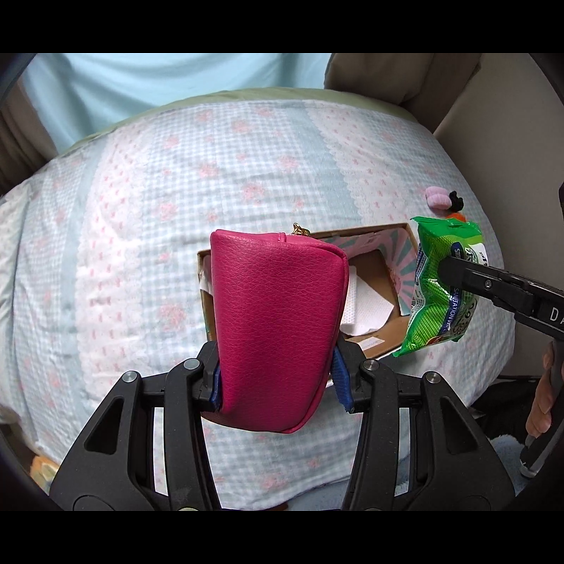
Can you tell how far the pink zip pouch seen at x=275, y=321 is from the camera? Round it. approx. 8 cm
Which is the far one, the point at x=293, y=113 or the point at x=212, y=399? the point at x=293, y=113
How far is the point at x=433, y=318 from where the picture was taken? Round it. approx. 12 cm
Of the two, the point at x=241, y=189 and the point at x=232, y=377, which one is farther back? the point at x=241, y=189
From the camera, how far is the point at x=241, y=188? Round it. approx. 39 cm
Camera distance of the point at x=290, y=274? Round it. approx. 8 cm
